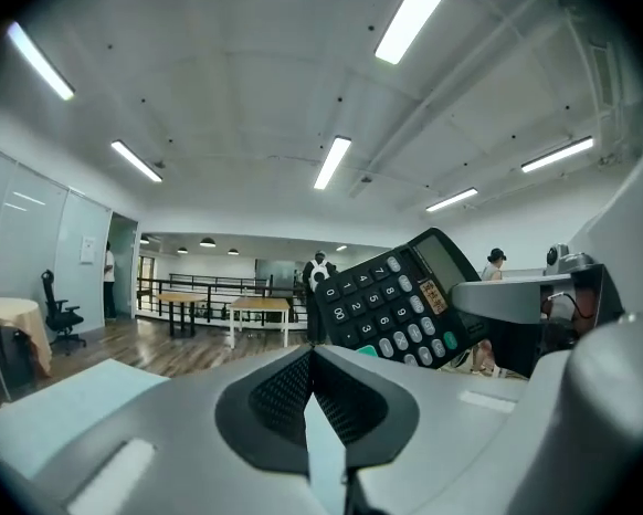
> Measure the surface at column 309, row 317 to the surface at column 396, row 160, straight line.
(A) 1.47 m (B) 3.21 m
B
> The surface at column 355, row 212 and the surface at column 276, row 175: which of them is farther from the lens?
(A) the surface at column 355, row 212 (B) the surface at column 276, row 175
A
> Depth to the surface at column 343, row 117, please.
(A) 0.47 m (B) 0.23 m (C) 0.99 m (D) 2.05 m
D
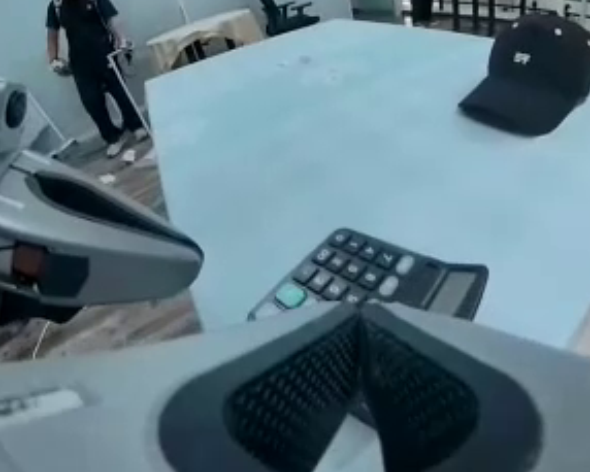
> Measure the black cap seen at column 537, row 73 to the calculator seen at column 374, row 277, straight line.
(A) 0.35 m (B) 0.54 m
A
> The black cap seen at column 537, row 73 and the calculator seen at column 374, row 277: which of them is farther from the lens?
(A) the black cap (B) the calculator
A
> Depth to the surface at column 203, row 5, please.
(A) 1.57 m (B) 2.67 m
B
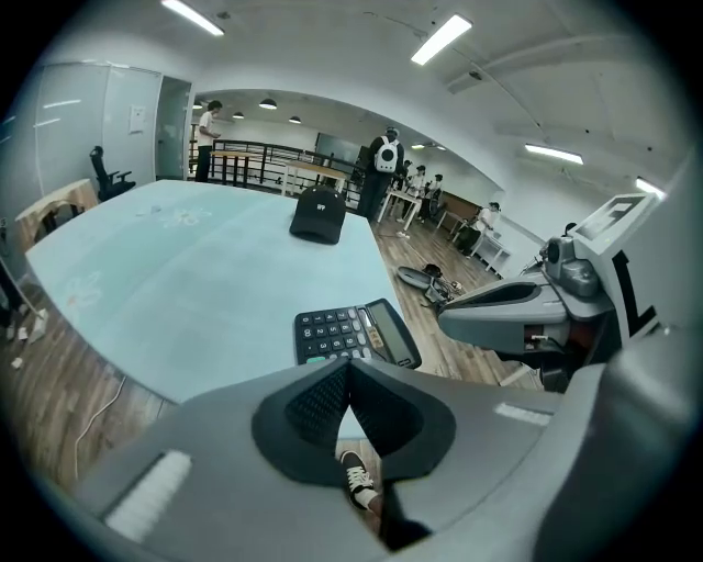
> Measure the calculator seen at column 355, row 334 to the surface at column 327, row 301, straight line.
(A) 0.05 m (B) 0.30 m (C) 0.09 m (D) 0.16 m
C
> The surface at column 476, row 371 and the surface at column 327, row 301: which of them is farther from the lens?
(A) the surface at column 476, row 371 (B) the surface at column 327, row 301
A
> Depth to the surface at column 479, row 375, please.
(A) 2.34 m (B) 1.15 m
B
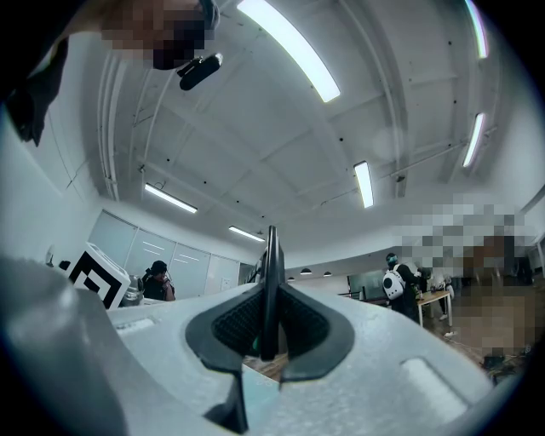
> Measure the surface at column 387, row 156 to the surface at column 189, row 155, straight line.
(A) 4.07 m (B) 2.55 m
A
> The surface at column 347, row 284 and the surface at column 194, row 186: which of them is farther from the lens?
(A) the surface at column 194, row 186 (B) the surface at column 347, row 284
B
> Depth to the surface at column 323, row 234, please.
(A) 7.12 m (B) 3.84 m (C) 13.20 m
B
